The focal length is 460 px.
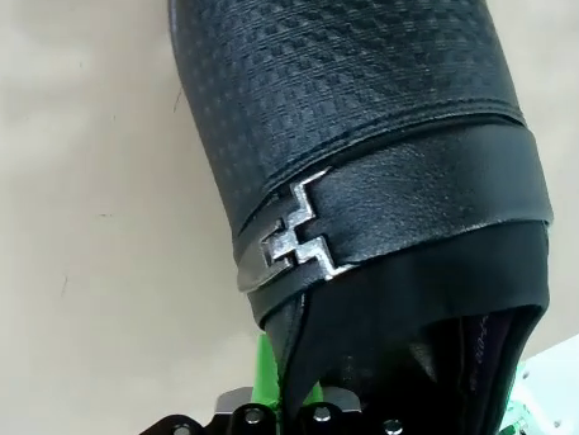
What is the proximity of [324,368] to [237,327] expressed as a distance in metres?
0.101

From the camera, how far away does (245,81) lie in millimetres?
103

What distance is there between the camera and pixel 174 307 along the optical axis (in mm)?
184

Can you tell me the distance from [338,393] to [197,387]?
11.0cm

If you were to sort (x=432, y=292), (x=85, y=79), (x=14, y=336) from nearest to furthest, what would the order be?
(x=432, y=292) < (x=85, y=79) < (x=14, y=336)

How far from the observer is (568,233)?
0.734ft

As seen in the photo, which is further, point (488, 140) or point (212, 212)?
point (212, 212)

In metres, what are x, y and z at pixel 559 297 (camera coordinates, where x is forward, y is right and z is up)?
(0.243, 0.165, -0.047)

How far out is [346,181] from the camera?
3.64 inches

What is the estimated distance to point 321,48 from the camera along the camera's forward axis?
0.095 metres

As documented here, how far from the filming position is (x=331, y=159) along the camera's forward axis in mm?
94

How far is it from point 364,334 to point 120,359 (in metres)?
0.137

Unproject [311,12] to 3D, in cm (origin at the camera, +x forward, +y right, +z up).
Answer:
(9.6, 0.5, 4.6)

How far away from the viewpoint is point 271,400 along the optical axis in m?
0.114

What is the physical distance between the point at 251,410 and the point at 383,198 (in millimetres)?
61

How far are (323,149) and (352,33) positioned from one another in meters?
0.027

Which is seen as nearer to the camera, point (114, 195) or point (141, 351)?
point (114, 195)

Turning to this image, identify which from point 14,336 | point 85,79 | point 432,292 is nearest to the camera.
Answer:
point 432,292

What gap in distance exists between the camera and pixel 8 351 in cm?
17.4

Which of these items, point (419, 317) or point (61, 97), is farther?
point (61, 97)

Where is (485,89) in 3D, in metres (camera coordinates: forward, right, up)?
(0.095, 0.044, 0.029)

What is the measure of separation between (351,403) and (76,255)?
0.117 m

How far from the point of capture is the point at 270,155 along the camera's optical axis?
10.0 centimetres
